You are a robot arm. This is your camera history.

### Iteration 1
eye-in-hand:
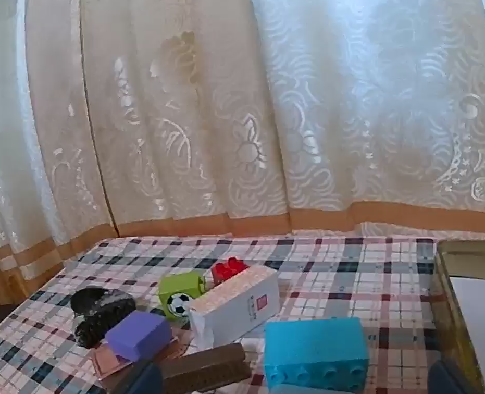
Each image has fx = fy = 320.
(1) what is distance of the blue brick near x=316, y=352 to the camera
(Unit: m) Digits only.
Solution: 0.167
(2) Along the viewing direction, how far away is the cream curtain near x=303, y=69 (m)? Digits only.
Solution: 0.333
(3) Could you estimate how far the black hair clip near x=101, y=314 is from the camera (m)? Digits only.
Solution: 0.267
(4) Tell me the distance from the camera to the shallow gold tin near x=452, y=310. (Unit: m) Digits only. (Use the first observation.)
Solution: 0.155

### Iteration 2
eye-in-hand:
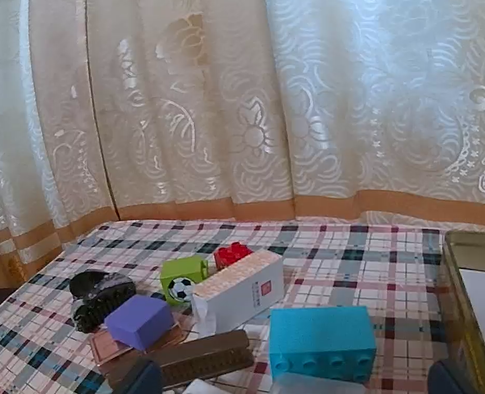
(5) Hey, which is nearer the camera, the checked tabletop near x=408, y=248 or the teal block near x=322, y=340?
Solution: teal block

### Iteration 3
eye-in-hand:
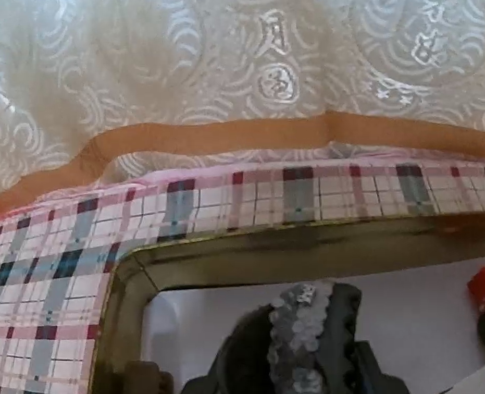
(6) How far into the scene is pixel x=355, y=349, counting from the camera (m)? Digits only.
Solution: 0.094
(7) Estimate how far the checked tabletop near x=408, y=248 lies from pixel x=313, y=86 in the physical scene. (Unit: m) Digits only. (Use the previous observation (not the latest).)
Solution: 0.205
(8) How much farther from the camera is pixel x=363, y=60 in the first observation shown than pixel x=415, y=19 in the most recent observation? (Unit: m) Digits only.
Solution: 0.186
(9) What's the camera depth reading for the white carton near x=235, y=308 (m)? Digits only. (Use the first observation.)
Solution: 0.229
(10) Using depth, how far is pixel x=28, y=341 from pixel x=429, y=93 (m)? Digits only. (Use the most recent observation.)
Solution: 0.335
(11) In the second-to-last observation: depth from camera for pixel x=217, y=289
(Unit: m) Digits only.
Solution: 0.219
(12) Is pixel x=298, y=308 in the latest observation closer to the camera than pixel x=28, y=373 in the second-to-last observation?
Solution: yes
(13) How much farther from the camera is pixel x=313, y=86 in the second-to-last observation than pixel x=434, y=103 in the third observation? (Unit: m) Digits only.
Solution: 0.129
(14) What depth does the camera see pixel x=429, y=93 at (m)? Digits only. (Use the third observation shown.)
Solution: 0.200
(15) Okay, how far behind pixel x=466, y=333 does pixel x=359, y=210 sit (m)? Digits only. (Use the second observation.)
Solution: 0.260
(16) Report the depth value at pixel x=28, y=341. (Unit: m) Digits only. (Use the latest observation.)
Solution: 0.168
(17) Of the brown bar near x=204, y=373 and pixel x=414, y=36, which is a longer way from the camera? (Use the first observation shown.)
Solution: pixel x=414, y=36
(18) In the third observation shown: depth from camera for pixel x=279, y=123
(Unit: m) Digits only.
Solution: 0.231
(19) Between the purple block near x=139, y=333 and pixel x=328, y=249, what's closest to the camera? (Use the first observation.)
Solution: purple block near x=139, y=333
